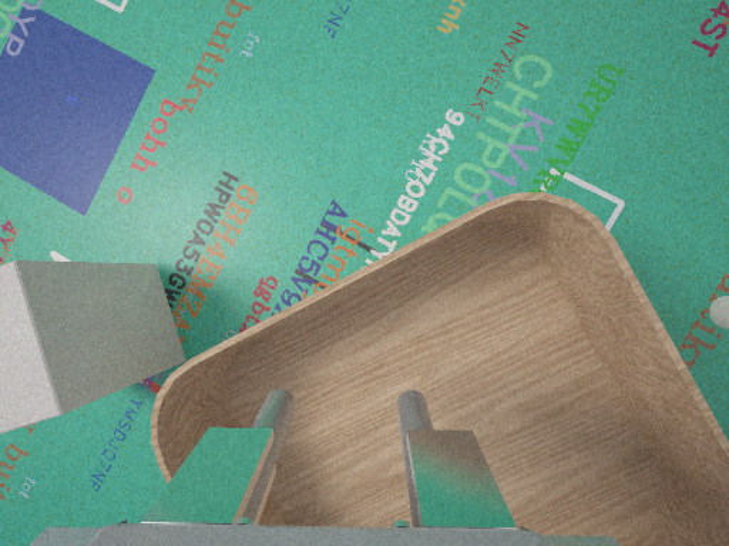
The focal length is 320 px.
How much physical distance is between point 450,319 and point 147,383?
232 millimetres

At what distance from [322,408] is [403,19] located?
27.9 cm

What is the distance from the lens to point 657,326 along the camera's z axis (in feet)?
0.468

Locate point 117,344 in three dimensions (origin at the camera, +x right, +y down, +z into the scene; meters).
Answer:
(-0.146, 0.043, 0.191)

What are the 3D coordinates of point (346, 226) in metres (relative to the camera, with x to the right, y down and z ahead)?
(-0.013, -0.033, 0.229)

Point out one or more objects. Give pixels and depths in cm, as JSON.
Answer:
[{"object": "bin", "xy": [487, 361], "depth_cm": 21.7}, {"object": "box", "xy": [79, 334], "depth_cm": 17.1}]

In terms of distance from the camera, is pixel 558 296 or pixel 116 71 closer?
pixel 558 296

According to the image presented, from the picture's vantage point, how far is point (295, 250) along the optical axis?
23.3 centimetres

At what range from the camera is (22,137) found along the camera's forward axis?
25.4 cm

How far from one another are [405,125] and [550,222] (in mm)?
116

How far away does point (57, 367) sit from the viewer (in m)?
0.156

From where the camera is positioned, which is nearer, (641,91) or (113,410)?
(641,91)

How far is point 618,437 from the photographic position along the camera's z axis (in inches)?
8.23

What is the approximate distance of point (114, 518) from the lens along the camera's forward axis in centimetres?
24.9

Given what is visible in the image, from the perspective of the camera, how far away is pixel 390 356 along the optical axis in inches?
8.80

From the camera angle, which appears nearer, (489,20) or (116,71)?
(489,20)

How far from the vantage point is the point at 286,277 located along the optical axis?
0.234 m

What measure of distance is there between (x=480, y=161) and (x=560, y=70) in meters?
0.078
